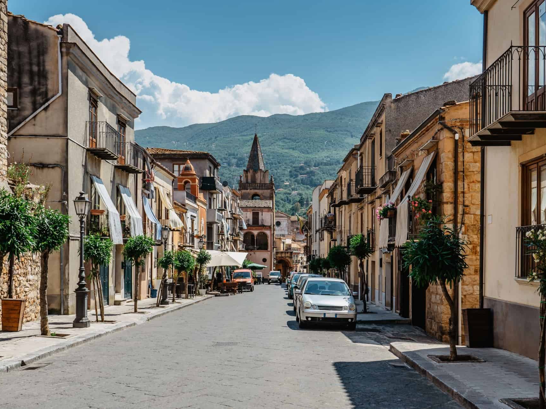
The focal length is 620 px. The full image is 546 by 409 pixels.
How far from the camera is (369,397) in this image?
8.51m

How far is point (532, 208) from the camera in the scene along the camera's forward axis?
1168cm

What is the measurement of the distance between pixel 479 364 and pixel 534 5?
266 inches

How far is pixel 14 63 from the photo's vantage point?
20814mm

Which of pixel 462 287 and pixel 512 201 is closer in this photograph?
pixel 512 201

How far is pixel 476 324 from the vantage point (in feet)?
44.7

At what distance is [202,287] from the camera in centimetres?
4368

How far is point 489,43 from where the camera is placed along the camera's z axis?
14.1m

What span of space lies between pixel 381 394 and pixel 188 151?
5474cm

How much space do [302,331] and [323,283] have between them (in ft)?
9.60

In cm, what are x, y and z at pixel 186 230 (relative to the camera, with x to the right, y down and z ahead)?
(-662, 197, 4692)

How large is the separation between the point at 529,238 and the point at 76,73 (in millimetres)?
17817

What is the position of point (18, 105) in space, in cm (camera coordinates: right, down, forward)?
(-866, -337, 2092)

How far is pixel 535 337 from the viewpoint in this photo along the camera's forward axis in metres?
11.3

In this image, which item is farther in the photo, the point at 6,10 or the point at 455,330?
the point at 6,10

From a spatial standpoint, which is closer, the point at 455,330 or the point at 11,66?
the point at 455,330

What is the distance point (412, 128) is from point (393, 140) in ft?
3.50

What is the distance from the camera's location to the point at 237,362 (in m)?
11.5

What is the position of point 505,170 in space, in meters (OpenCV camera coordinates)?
(4.87, -0.72, 12.96)

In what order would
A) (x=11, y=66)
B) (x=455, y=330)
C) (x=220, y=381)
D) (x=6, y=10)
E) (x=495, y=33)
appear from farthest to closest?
(x=11, y=66), (x=6, y=10), (x=495, y=33), (x=455, y=330), (x=220, y=381)

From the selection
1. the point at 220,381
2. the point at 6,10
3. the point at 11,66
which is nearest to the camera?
the point at 220,381

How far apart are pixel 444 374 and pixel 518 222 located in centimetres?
373

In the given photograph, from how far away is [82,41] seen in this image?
874 inches
